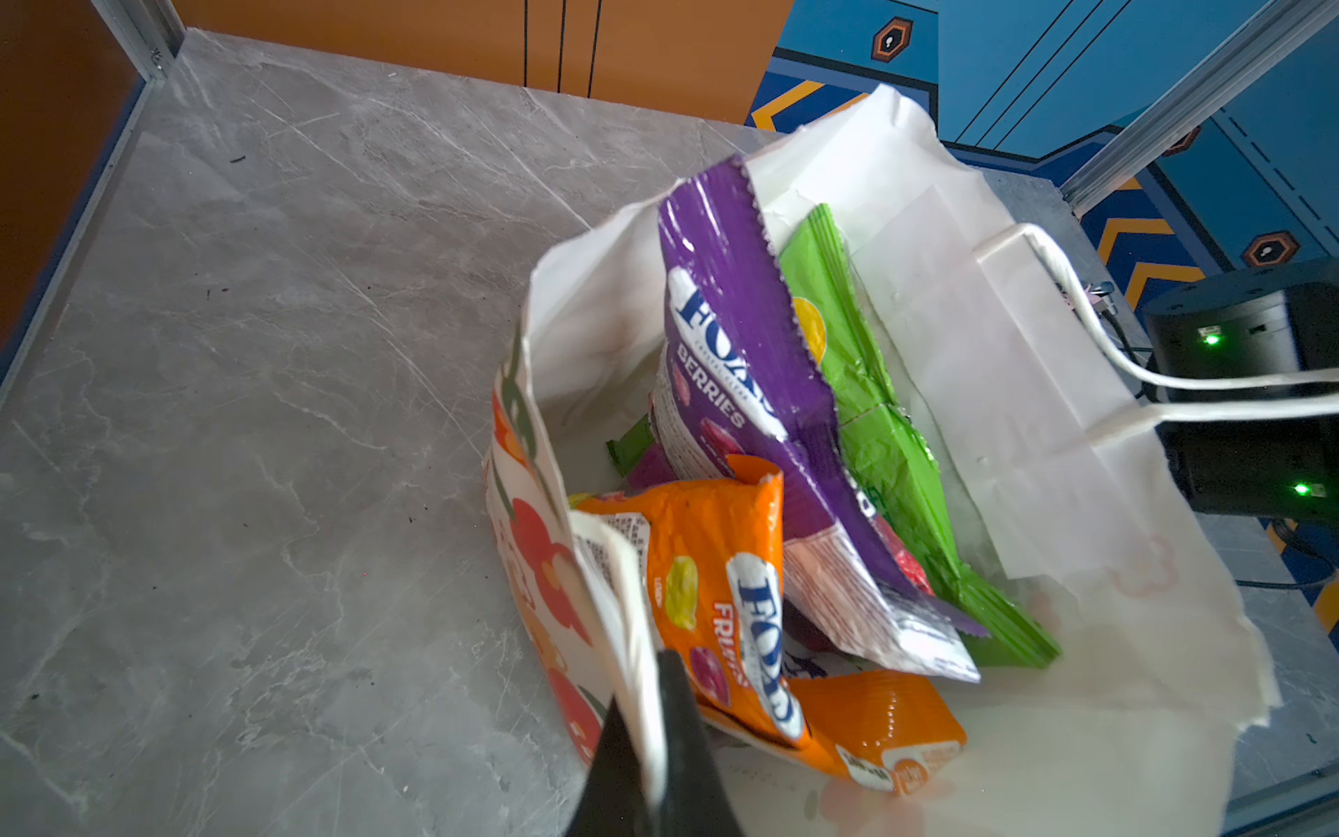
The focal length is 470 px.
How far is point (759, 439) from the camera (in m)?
0.106
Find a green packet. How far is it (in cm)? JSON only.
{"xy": [886, 451], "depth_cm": 17.4}
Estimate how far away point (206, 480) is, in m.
0.299
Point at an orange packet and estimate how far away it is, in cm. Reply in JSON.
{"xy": [872, 727], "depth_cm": 13.7}
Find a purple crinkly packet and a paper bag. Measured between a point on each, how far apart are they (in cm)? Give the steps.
Purple crinkly packet: at (741, 396), depth ≈ 10.6 cm
Paper bag: at (1020, 402), depth ≈ 14.9 cm
Offset across the image ≈ 9.7 cm
Depth offset = 14.9 − 10.6 = 4.3 cm
Straight-line distance = √(offset across the image² + depth offset²) = √(9.7² + 4.3²) = 10.6 cm
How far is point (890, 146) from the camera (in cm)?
16.6
